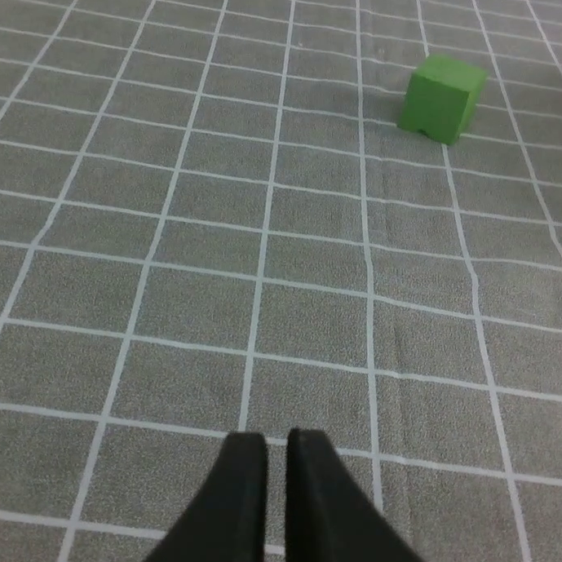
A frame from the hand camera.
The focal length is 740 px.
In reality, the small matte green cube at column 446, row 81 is 3.9 cm wide.
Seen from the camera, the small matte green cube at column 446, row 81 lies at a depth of 41.1 cm.
